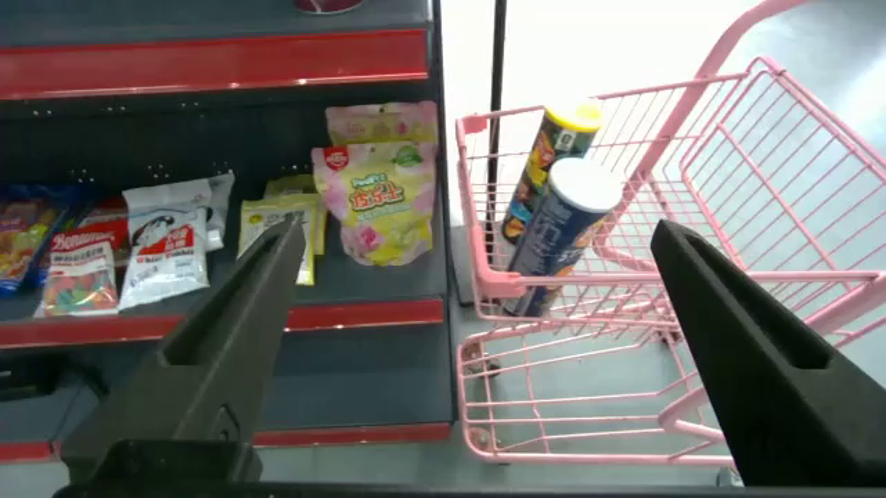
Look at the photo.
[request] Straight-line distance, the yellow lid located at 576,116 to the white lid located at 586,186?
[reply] 4.4 in
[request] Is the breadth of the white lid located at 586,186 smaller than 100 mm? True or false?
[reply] True
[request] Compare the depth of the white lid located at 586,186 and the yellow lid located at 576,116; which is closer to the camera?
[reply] The white lid
